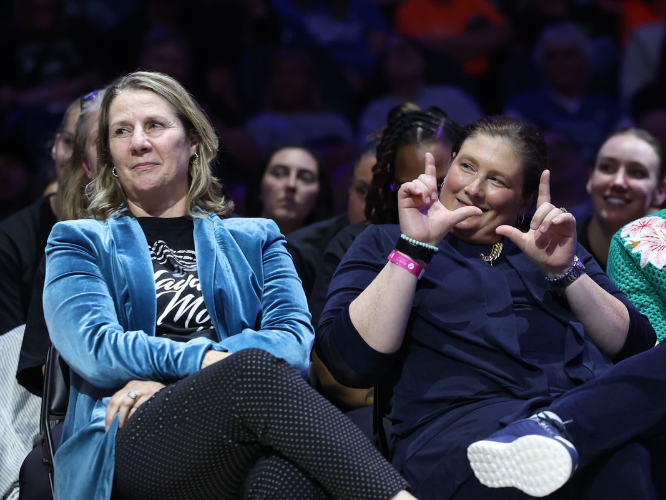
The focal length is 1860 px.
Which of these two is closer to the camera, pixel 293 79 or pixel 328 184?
pixel 328 184

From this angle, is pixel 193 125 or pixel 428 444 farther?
pixel 193 125

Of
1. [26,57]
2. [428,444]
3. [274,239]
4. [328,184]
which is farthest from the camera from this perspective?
[26,57]

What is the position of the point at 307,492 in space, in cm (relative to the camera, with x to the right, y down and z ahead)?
(-5, 47, 362)

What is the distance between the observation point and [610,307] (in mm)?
4351

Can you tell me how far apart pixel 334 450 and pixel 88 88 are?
6.80 m

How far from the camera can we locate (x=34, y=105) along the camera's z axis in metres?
9.88

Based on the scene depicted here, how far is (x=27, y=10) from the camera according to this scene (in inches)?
399

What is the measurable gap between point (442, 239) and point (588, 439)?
764 millimetres

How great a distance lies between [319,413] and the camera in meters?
3.65

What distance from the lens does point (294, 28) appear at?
1108cm

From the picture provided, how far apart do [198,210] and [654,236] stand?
128 cm

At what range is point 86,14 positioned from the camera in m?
10.5

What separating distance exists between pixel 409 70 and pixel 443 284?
6.96 m

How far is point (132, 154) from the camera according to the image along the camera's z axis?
463cm

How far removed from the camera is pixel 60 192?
19.8 ft

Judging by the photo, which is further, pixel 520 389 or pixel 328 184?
pixel 328 184

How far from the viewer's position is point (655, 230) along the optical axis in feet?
16.9

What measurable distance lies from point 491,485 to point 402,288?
0.56 meters

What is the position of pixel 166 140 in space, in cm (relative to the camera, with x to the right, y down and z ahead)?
(-42, -28, 469)

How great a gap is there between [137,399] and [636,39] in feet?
27.5

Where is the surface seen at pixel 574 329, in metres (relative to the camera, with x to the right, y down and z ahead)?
(0.56, 0.18, 4.31)

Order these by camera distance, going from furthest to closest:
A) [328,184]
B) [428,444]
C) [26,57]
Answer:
[26,57], [328,184], [428,444]
